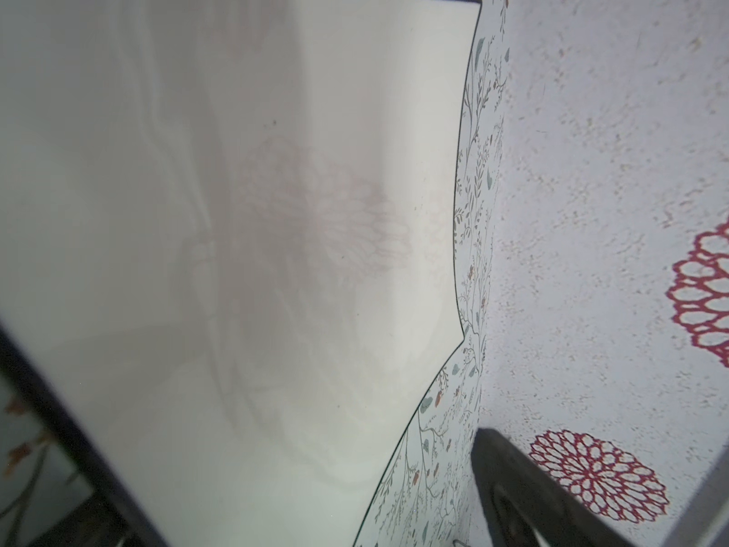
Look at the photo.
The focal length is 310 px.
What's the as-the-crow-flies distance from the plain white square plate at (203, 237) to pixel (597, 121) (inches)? 16.0 inches
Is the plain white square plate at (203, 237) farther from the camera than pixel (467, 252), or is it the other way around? pixel (467, 252)
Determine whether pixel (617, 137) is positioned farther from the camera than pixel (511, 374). no
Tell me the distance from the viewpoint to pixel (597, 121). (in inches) 13.5 inches
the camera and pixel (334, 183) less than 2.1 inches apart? no
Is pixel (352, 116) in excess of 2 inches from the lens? yes
